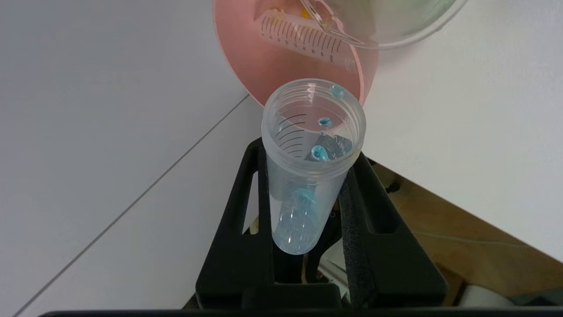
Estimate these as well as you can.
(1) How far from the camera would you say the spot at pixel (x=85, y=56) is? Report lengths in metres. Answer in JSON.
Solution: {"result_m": 0.238}
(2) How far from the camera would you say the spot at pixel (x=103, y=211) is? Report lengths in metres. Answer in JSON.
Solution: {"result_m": 0.330}
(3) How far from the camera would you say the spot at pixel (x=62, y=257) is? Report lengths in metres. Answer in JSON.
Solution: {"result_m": 0.312}
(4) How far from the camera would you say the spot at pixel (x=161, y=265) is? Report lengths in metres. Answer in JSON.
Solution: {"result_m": 0.462}
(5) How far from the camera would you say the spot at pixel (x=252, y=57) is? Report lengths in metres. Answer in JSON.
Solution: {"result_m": 0.293}
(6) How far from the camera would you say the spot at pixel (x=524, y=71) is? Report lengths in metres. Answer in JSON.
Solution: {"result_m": 0.198}
